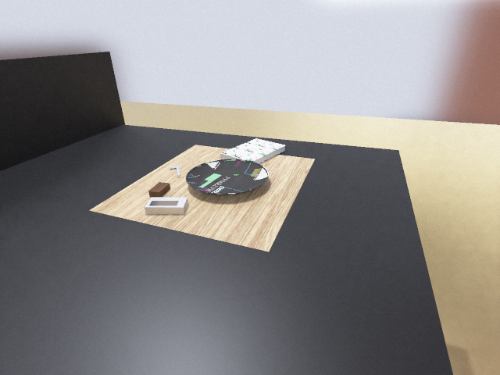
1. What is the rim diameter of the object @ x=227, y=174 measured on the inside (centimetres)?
22.2 cm.
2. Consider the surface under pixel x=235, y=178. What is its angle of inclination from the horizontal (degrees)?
0°.
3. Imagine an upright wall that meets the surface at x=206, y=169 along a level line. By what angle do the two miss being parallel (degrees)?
63°.
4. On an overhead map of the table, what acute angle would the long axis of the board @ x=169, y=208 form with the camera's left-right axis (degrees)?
2°.
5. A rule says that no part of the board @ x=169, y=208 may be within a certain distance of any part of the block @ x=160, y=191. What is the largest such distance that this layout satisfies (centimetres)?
2.7 cm.
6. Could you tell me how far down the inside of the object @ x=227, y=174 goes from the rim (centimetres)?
2.1 cm.
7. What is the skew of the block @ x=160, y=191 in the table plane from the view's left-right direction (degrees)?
75°.
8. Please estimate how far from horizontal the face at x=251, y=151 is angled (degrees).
0°.
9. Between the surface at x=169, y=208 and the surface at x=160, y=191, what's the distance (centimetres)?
9.1 cm.
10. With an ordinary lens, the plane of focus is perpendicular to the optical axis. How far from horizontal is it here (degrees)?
63°.
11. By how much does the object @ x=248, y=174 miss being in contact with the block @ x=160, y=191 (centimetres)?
4.4 cm.
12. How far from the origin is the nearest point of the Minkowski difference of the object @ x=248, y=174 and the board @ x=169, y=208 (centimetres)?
3.3 cm.
